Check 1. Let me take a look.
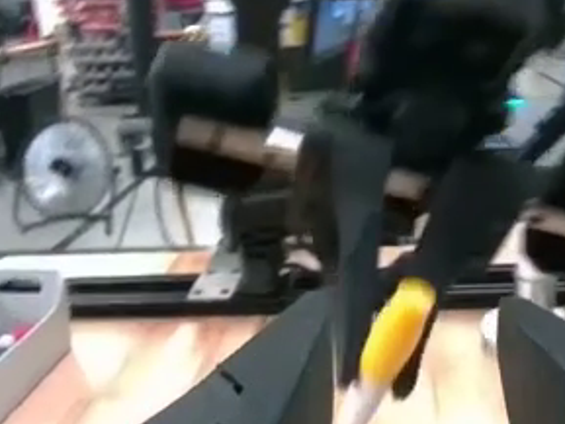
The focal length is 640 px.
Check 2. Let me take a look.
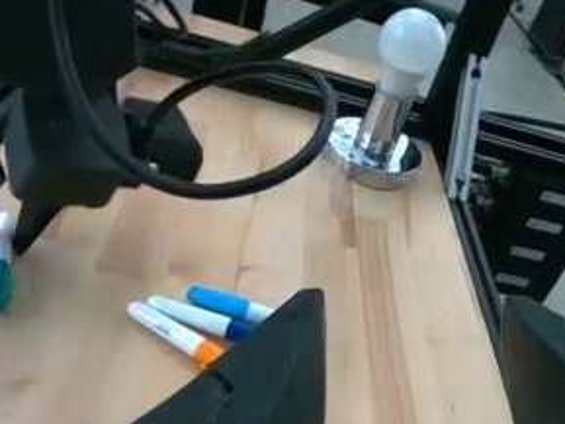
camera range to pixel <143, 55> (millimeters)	642
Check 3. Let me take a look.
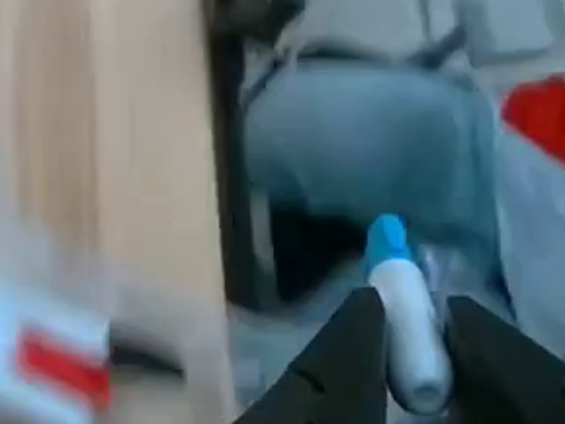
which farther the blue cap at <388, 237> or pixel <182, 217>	pixel <182, 217>
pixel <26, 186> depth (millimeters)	258
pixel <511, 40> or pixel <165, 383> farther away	pixel <511, 40>
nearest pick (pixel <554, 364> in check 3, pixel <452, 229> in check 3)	pixel <554, 364> in check 3
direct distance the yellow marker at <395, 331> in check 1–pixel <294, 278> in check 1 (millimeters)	545
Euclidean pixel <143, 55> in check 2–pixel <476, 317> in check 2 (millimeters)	406
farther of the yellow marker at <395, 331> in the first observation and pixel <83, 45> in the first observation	pixel <83, 45> in the first observation
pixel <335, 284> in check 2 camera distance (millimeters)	451
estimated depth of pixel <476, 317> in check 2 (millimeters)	459
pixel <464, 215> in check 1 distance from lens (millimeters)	203
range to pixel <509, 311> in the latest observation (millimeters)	735
